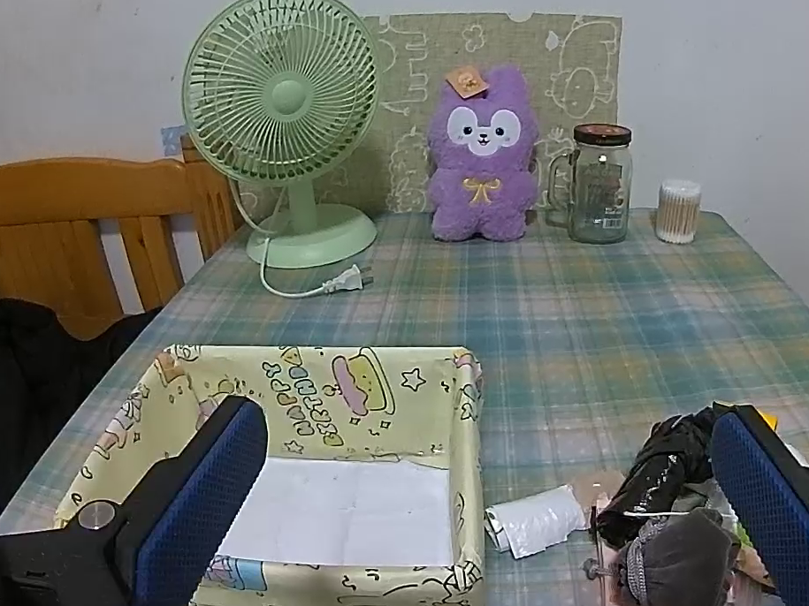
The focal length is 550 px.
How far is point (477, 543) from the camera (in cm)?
18.5
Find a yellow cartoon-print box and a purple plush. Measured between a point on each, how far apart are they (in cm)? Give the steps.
Yellow cartoon-print box: pixel (321, 478), depth ≈ 31.6 cm
Purple plush: pixel (480, 164), depth ≈ 65.6 cm
Offset in the image plane ≈ 26.7 cm
Depth offset = 65.6 - 31.6 = 34.0 cm
Distance = √(offset in the image plane² + depth offset²) = √(26.7² + 34.0²) = 43.2 cm
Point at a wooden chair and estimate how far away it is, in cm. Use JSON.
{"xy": [56, 231], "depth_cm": 75.0}
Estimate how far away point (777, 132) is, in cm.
73.9
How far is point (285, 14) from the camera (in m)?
0.486
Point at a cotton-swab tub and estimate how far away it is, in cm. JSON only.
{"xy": [678, 210], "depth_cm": 65.9}
